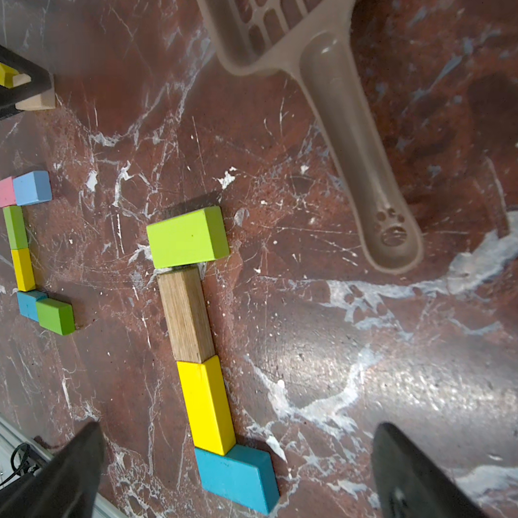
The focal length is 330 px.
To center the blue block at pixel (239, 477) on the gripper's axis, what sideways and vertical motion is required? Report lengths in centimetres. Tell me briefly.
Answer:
Slide 0.0 centimeters to the right and 13.6 centimeters down.
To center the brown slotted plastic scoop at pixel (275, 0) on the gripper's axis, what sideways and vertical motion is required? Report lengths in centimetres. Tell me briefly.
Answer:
Slide 1.7 centimeters to the right and 11.6 centimeters up.
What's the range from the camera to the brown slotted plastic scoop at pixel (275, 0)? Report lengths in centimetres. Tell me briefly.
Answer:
I'd say 16.4 centimeters.
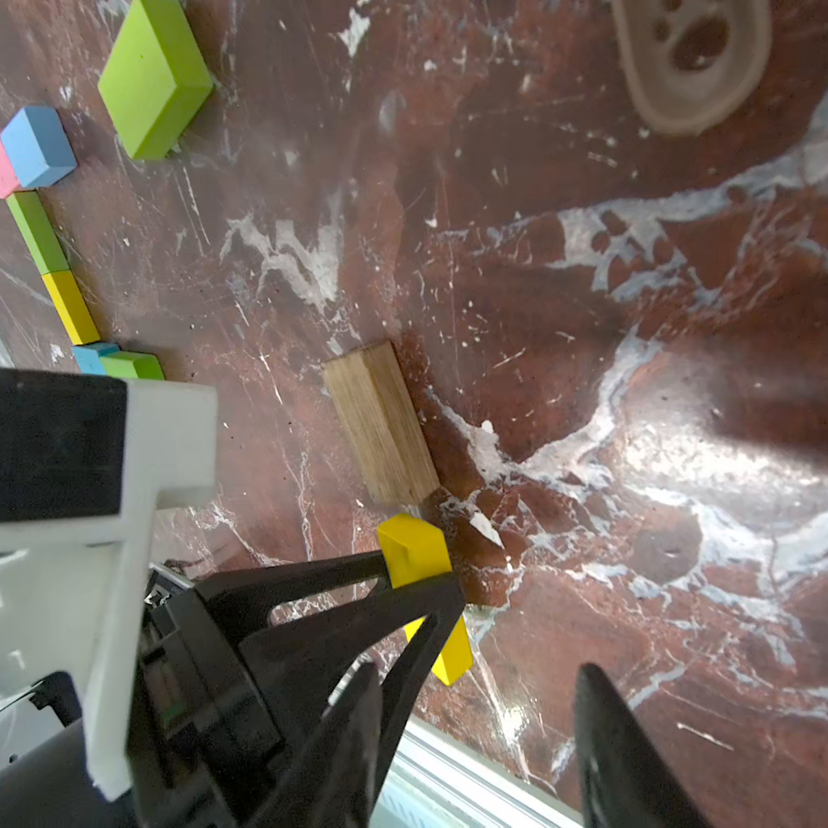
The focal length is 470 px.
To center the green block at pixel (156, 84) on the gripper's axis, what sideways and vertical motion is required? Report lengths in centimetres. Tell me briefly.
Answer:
Slide 12.5 centimeters to the left and 11.5 centimeters up.
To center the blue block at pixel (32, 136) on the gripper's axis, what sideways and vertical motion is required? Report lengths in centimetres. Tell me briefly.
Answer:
Slide 25.0 centimeters to the left and 10.3 centimeters up.
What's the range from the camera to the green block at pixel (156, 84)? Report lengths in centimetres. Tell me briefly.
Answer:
I'd say 17.9 centimeters.
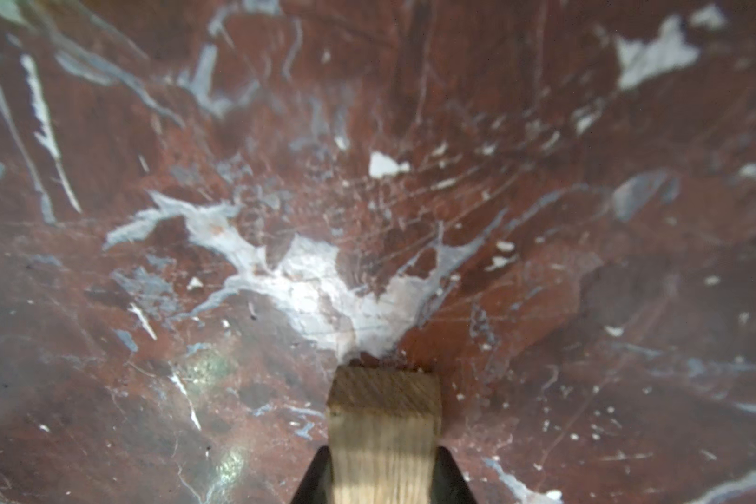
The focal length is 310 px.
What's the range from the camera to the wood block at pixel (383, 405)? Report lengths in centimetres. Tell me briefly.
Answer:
I'd say 8.1 centimeters.
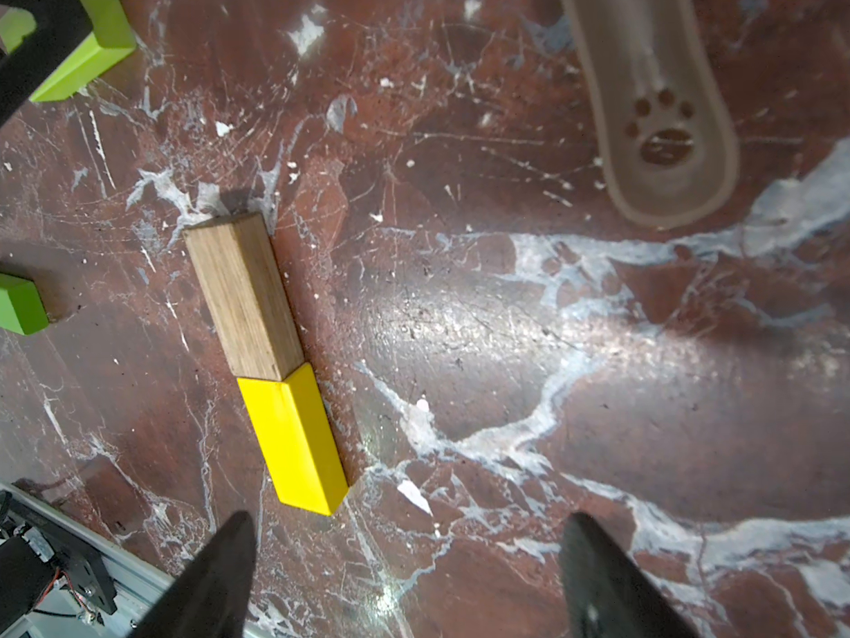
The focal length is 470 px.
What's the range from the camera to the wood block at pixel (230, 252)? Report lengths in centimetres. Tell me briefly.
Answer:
I'd say 16.7 centimeters.
